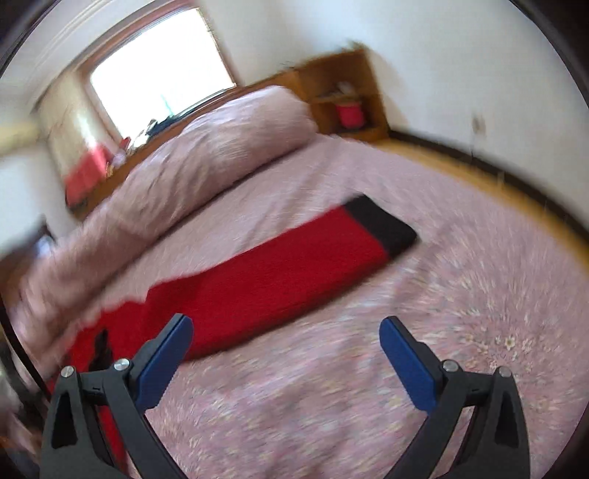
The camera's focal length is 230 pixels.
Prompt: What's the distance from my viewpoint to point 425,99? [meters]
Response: 0.949 m.

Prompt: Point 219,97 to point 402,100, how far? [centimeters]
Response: Straight line: 173.8 cm.

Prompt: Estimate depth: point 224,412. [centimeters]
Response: 15.6 cm, roughly.

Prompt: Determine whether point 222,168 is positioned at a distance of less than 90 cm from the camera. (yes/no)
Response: Yes

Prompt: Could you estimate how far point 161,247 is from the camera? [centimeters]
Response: Approximately 46.2 cm.

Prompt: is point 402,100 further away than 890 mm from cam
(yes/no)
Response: Yes

